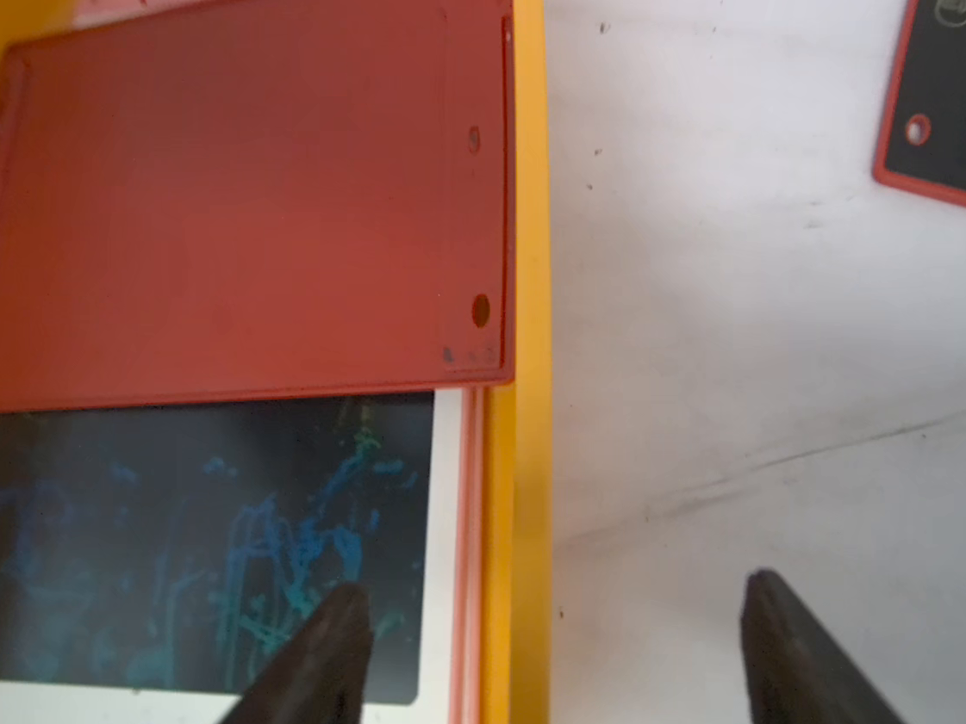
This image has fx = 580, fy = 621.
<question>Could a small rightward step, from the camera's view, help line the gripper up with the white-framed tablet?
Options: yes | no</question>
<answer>no</answer>
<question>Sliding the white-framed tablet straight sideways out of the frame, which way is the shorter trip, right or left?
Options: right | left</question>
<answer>left</answer>
